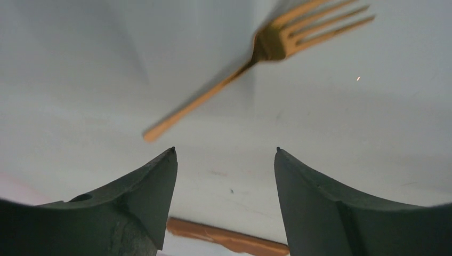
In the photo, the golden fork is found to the right of the gripper.
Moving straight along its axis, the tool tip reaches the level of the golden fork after 4 centimetres.
